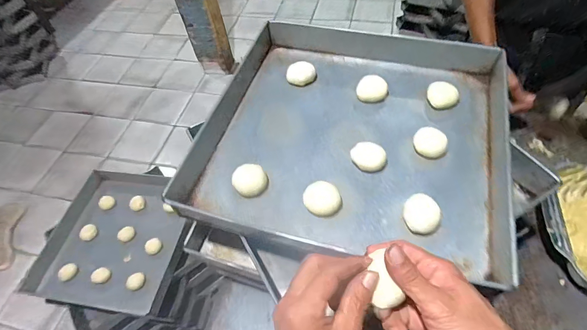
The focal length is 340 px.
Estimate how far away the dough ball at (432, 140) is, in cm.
55.3
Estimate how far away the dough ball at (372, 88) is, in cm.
64.1
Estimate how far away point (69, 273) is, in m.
1.071
